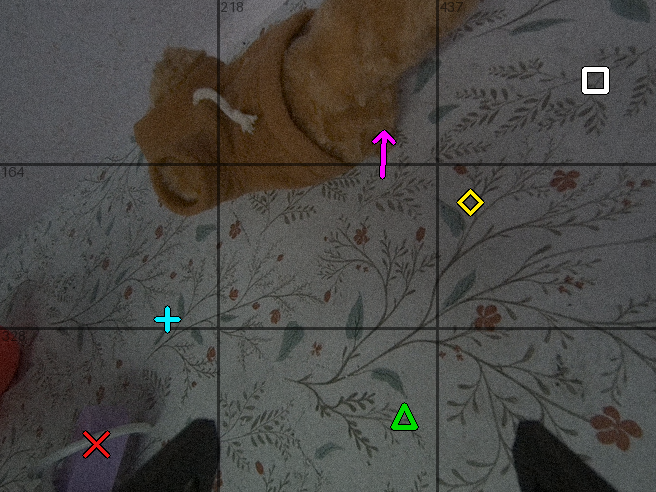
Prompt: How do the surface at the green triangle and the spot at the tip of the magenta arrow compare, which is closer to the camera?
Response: The surface at the green triangle

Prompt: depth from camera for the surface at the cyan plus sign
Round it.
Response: 36 cm

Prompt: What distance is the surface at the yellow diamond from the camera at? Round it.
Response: 21 cm

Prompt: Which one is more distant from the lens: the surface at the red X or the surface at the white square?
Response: The surface at the red X

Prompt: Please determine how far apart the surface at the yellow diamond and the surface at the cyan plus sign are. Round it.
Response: 31 cm

